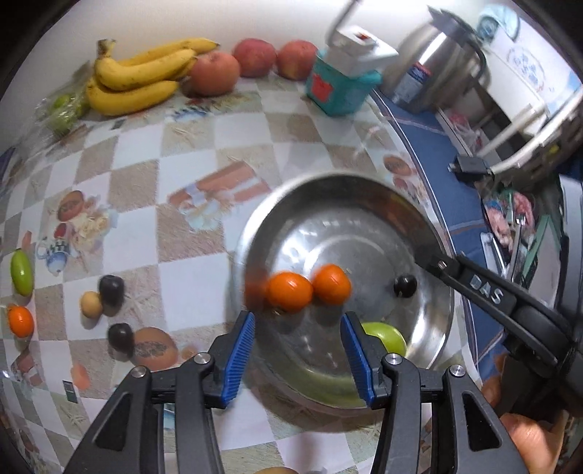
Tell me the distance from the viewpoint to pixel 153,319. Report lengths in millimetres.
161 mm.
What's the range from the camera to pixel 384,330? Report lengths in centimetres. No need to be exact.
18 cm.
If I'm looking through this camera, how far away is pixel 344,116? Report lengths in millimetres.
285 mm.
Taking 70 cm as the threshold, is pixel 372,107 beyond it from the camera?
No.
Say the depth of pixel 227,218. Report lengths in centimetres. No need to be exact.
20 cm.
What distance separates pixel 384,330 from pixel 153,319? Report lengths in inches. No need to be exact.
8 in.
